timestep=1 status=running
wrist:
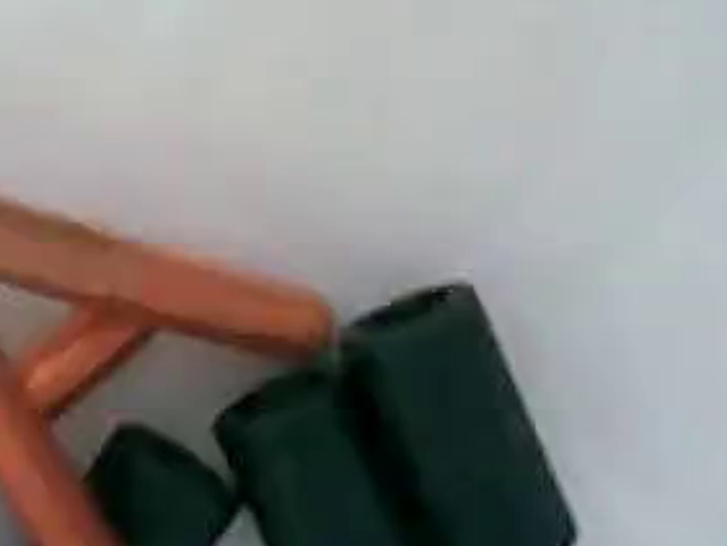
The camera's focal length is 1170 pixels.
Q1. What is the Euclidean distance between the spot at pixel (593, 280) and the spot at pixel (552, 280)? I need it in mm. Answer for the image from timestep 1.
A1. ~10mm

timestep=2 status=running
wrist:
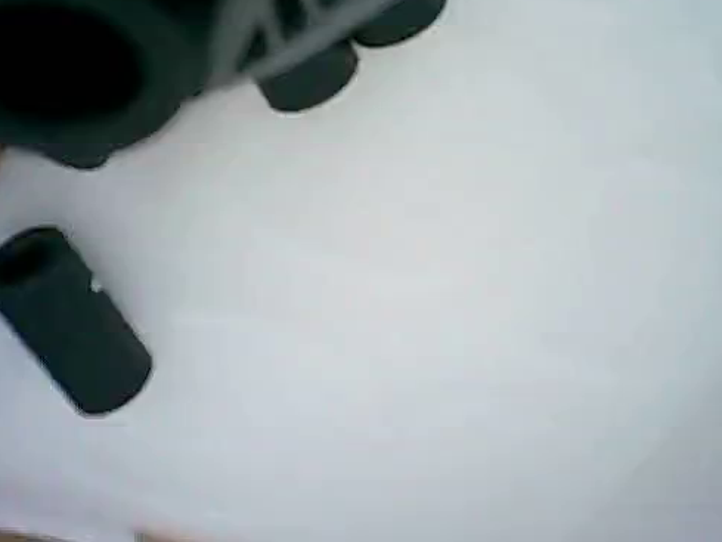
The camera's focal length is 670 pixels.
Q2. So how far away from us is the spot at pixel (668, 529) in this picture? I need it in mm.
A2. It's about 210mm away.

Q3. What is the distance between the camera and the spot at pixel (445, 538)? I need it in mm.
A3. I'd estimate 213mm.

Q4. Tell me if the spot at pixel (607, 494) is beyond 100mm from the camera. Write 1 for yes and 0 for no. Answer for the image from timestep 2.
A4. 1

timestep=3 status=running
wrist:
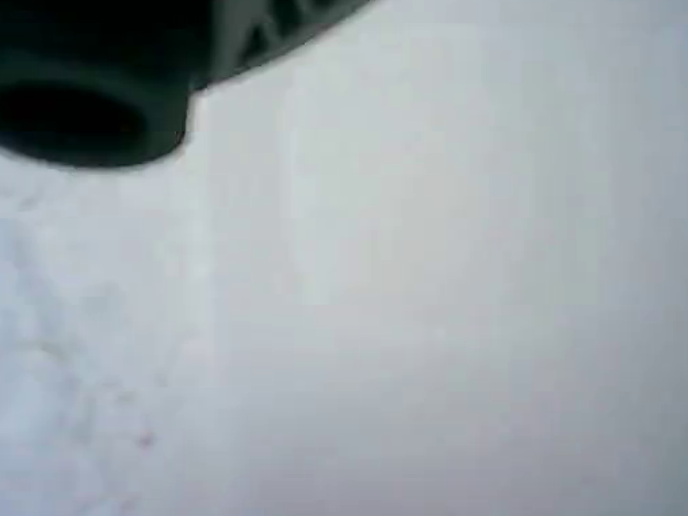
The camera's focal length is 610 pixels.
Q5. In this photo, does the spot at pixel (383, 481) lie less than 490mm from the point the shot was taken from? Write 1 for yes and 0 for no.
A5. 1

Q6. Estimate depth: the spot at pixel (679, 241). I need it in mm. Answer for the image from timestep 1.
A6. 315mm.

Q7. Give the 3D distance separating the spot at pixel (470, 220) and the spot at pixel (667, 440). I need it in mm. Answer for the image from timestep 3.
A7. 120mm or so.

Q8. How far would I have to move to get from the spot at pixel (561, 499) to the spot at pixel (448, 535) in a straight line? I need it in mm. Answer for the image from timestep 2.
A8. I get 38mm.

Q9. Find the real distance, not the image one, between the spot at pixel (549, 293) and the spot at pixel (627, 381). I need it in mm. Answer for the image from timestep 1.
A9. roughly 29mm

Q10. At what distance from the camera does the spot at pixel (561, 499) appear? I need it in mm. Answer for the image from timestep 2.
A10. It's about 214mm away.

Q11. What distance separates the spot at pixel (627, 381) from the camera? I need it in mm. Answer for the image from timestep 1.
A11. I'd say 314mm.

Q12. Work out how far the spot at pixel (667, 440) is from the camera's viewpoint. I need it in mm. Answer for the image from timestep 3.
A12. It's about 246mm away.

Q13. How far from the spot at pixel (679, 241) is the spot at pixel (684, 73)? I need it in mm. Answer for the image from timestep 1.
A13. It comes to 43mm.

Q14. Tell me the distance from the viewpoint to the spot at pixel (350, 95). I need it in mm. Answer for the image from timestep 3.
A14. I'd say 222mm.

